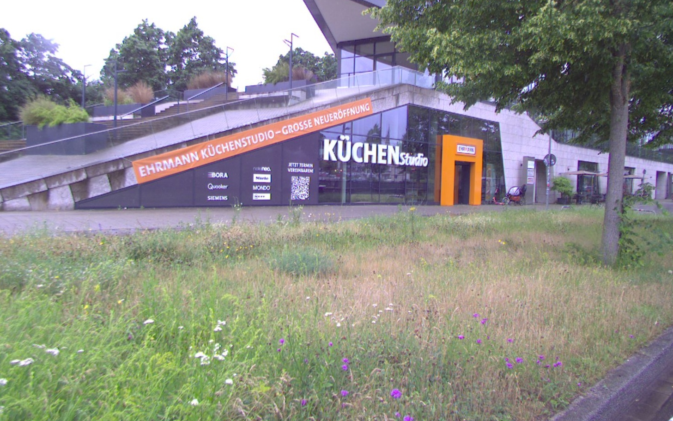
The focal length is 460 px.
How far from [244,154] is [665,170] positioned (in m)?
67.5

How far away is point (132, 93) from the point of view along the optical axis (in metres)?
24.1

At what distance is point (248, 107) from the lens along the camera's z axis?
23.3 metres

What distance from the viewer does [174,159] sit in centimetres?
1671

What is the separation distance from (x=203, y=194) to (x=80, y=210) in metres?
4.39

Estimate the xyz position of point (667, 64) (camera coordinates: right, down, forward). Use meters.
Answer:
(6.11, -2.60, 8.67)

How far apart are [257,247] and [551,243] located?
254 inches

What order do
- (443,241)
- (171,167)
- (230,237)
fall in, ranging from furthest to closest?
(171,167) > (443,241) > (230,237)

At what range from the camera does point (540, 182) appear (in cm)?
3992

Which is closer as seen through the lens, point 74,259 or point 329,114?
point 74,259

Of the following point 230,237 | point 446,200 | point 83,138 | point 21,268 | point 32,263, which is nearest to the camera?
point 21,268

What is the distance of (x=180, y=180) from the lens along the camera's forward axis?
16.9 m

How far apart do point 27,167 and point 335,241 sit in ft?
37.2

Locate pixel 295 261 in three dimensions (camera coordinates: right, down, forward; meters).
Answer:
(-0.56, 0.66, 6.25)

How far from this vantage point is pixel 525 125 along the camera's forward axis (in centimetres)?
3428

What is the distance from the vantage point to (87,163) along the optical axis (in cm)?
1522

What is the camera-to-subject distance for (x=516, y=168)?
33.5 m

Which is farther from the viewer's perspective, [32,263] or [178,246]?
[178,246]

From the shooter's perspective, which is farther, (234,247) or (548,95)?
(548,95)

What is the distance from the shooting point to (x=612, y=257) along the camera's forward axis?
25.1 ft

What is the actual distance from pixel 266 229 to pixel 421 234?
3.60 meters

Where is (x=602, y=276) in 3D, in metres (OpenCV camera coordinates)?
(3.61, 0.85, 6.46)

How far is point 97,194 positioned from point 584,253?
14245 mm
